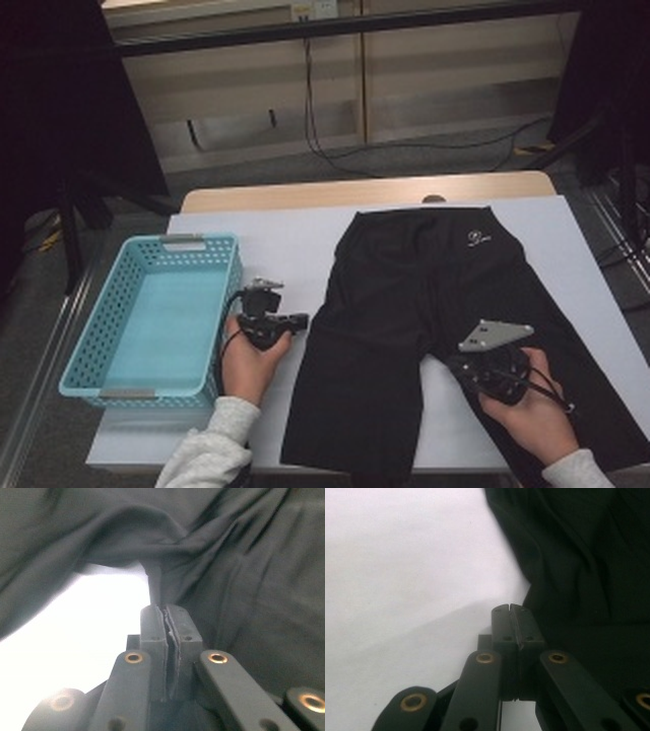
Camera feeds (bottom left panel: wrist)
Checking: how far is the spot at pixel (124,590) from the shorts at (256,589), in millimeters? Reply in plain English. From the spot at pixel (124,590) to the shorts at (256,589) it is 71mm.
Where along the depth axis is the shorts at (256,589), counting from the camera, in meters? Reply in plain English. The depth of the shorts at (256,589) is 0.122m.
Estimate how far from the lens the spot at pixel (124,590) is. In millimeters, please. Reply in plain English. The spot at pixel (124,590) is at a depth of 121mm.
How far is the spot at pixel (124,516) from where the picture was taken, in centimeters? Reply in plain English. Along the camera's viewing axis, the spot at pixel (124,516) is 13.1cm out.
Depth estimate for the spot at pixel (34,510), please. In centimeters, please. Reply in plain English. The spot at pixel (34,510) has a depth from the camera of 13.1cm.
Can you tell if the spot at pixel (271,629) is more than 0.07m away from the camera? Yes
